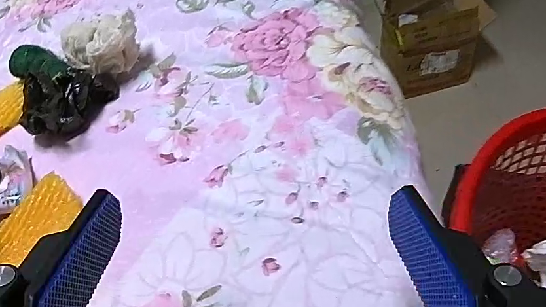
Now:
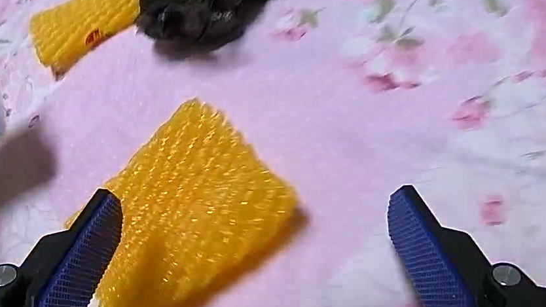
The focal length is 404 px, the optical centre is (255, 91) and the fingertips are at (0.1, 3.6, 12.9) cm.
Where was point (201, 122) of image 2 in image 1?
[53, 186]
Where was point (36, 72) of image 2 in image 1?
out of view
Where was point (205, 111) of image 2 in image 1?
[56, 180]
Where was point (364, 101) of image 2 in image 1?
[153, 171]
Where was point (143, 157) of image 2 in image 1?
[20, 208]
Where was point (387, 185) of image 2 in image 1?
[155, 224]
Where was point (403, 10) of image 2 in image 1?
[191, 106]
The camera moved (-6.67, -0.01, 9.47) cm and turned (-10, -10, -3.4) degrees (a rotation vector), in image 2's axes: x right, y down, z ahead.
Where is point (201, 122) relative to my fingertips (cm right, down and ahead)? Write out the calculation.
In image 1: (53, 186)
Lens distortion: too large to triangulate
Estimated depth ≈ 15.2 cm
Right of the camera = (x − centre x) × depth / focal length = (201 − 255) × 15.2 / 404 = -2.0 cm
Down from the camera = (y − centre y) × depth / focal length = (122 − 91) × 15.2 / 404 = 1.2 cm
From the fingertips = (right, down, depth) − fingertips = (-2.0, 1.2, 15.2) − (0.1, 3.6, 12.9) = (-2.1, -2.4, 2.3) cm
Between the fingers? no
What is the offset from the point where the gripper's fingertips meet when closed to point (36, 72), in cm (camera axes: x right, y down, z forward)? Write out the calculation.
In image 1: out of view, so can't triangulate
Estimated depth ≈ 23.2 cm
Right of the camera ≈ -14.0 cm
Down from the camera ≈ -1.2 cm
From the fingertips = (right, down, depth) − fingertips = (-14.0, -1.2, 23.2) − (0.1, 3.6, 12.9) = (-14.1, -4.8, 10.3) cm
Between the fingers? no
